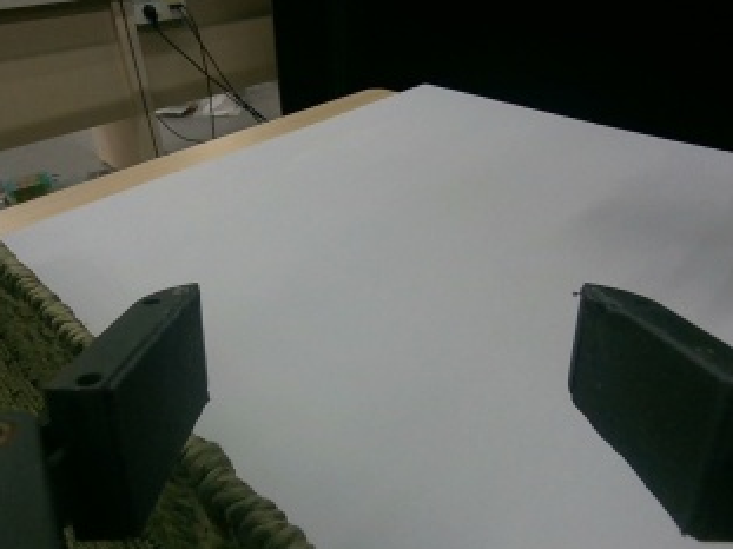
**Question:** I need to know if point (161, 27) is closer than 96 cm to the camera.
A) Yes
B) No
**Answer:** B

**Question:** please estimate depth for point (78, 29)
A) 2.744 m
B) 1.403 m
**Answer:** B

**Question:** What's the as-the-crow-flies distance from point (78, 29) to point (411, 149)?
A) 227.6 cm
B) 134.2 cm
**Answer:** B

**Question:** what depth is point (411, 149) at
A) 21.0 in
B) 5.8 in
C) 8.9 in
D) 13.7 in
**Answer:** A

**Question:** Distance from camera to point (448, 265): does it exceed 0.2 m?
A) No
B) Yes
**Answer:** B

